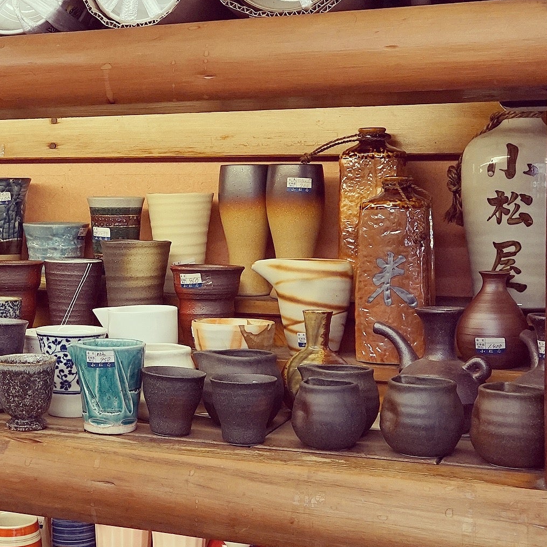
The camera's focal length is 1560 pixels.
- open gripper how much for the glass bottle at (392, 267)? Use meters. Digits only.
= 0.08
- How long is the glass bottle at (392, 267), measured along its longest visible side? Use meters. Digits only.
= 0.20
